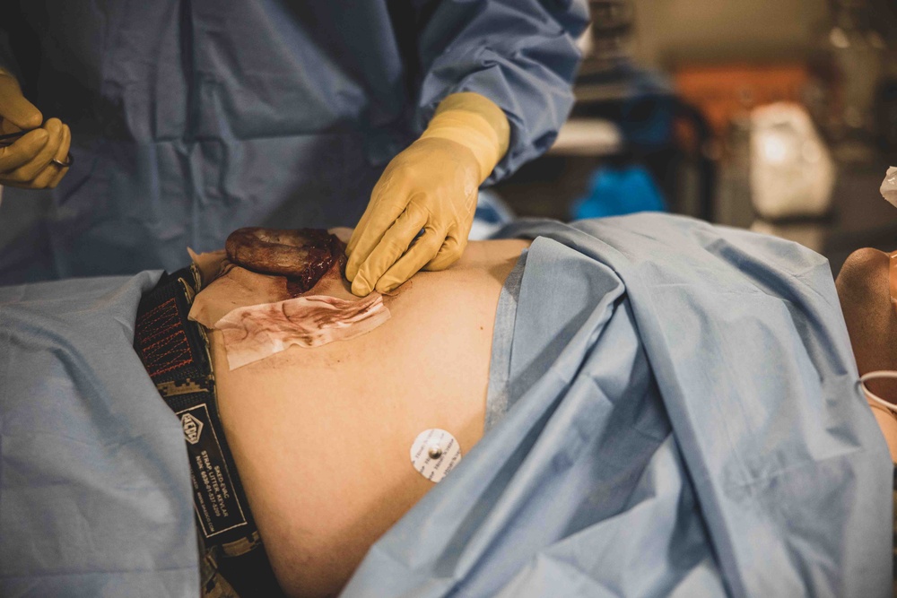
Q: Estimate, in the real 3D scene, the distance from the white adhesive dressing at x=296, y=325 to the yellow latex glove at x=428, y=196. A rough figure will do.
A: It comes to 0.18 m.
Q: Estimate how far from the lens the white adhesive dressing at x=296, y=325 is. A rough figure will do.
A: Close to 0.71 m.
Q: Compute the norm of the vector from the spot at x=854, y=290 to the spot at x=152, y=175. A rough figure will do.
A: About 0.75 m, straight-line.
